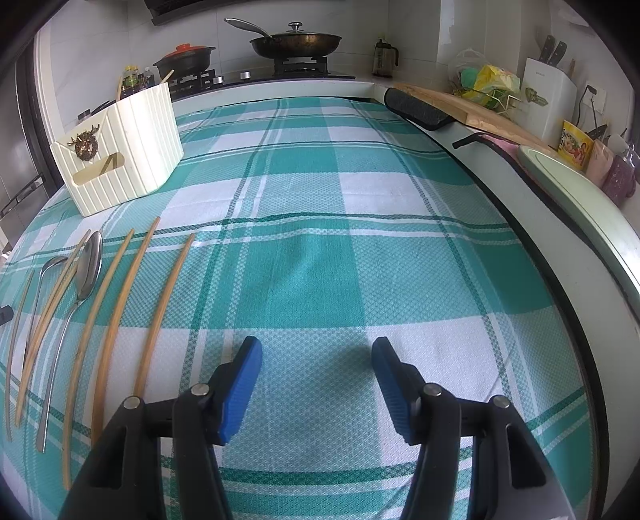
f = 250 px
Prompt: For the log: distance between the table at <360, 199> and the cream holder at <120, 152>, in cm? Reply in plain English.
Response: Straight-line distance, the table at <360, 199> to the cream holder at <120, 152>: 26.5 cm.

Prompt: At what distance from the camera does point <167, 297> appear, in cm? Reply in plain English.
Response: Seen from the camera, point <167, 297> lies at a depth of 14.3 cm.

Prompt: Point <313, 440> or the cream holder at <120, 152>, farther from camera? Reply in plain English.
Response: Given point <313, 440> and the cream holder at <120, 152>, the farther one from the lens is the cream holder at <120, 152>.

